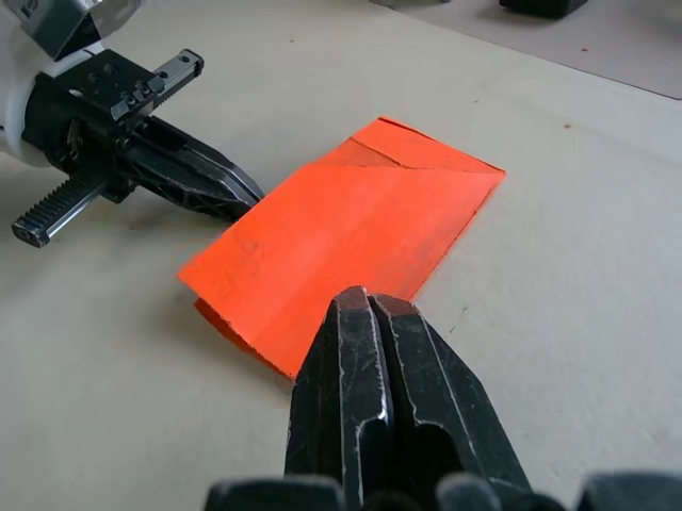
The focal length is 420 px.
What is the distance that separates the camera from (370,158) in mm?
200

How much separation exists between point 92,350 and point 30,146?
109 millimetres

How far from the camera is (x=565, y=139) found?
8.03 inches

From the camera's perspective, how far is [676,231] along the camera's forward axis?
16.0cm

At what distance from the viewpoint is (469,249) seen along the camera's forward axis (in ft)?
0.548

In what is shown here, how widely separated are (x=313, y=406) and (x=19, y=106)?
0.684 ft

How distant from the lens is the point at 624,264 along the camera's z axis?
154 millimetres

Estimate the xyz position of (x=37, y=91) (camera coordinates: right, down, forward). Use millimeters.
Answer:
(-135, -72, 183)

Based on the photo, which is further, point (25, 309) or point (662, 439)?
point (25, 309)

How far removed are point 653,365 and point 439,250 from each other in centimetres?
8.0

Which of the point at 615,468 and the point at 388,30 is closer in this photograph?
the point at 615,468

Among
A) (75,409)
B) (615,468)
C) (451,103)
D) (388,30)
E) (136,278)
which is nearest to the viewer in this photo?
(615,468)

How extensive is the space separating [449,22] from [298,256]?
0.245 metres

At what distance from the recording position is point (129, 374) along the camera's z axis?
15.3 cm

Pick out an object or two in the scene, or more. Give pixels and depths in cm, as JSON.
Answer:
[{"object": "sheet", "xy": [341, 235], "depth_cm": 17.5}]

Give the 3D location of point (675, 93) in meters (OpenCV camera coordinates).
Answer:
(0.179, -0.086, 0.218)

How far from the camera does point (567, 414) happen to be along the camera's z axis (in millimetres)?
123

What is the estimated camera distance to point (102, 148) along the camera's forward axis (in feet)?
0.619
